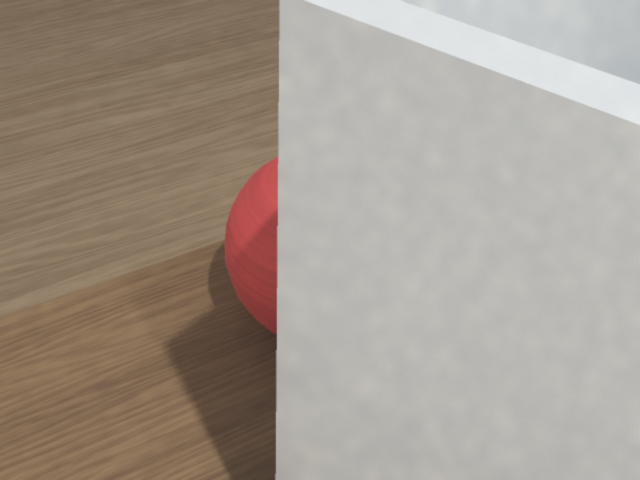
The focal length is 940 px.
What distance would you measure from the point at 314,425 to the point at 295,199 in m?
0.06

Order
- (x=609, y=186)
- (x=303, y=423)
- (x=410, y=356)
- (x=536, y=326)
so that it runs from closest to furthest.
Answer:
(x=609, y=186)
(x=536, y=326)
(x=410, y=356)
(x=303, y=423)

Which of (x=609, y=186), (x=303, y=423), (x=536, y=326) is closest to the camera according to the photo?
(x=609, y=186)

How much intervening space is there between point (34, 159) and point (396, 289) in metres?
1.98

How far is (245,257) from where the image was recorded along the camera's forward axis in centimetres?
30.3

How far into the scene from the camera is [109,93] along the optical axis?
2.27 m

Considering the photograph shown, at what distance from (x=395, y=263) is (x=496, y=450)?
0.137 ft

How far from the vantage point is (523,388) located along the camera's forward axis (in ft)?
0.55

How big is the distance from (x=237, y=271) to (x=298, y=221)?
0.419ft

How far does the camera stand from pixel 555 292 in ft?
0.50

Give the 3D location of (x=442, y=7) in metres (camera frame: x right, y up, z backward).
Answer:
(0.024, 0.045, -0.183)

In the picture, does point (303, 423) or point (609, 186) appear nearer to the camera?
point (609, 186)

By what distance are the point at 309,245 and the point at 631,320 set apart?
0.07 meters

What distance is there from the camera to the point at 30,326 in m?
0.34

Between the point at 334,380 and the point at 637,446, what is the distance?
68 mm

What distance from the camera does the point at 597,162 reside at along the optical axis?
5.32 inches

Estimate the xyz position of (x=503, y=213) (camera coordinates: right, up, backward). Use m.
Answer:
(0.029, 0.004, -0.151)

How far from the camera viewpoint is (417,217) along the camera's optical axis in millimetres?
163

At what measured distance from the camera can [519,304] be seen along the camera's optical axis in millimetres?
158

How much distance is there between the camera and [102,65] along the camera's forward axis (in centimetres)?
238.3

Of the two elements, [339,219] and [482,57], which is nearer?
[482,57]

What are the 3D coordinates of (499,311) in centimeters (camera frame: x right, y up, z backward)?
(3.1, -1.2, -16.2)
